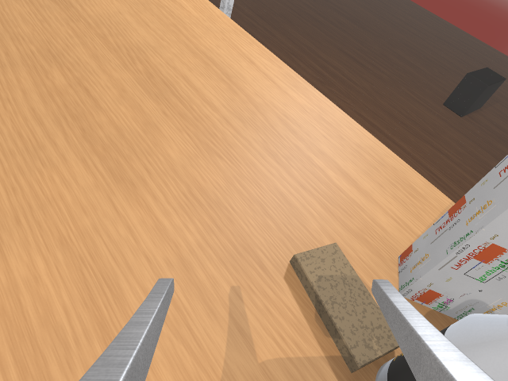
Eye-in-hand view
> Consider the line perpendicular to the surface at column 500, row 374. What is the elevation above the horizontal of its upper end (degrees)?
25
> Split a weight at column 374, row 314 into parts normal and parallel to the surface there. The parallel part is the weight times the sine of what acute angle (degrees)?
0
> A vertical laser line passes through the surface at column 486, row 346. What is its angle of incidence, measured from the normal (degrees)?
65
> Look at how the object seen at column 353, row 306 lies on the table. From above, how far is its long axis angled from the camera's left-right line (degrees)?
64
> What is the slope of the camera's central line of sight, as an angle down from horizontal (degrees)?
44
